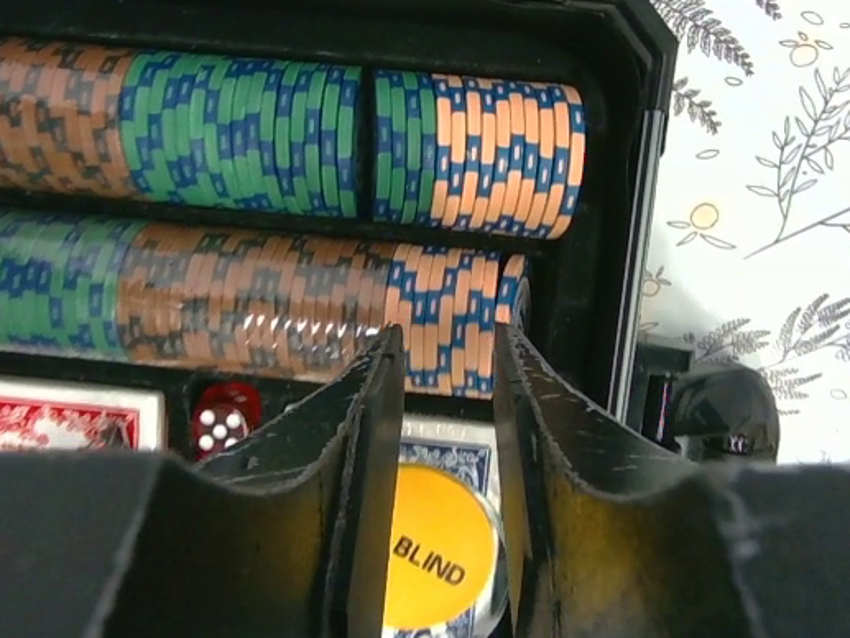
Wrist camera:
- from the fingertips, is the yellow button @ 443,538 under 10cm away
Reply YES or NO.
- YES
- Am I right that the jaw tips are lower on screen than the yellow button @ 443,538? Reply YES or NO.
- NO
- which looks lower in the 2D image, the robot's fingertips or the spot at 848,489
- the spot at 848,489
